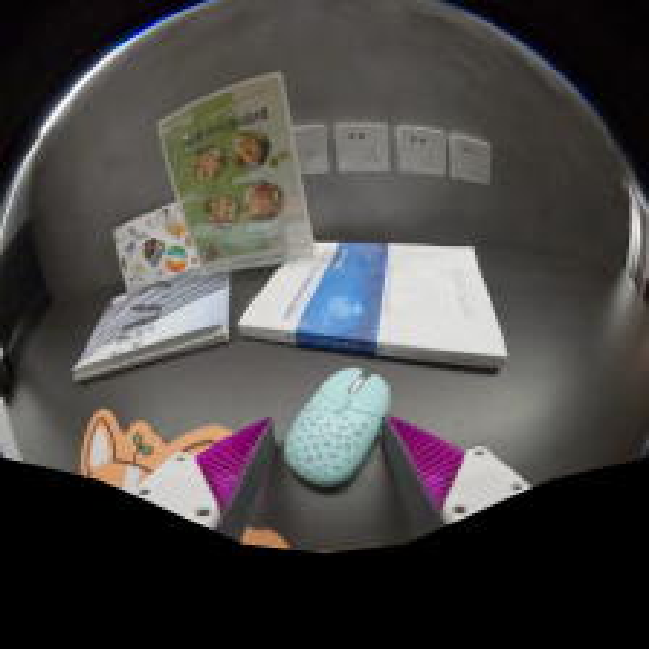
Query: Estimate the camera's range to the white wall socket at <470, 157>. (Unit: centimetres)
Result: 33.0 centimeters
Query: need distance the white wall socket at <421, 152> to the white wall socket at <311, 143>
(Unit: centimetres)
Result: 19.0 centimeters
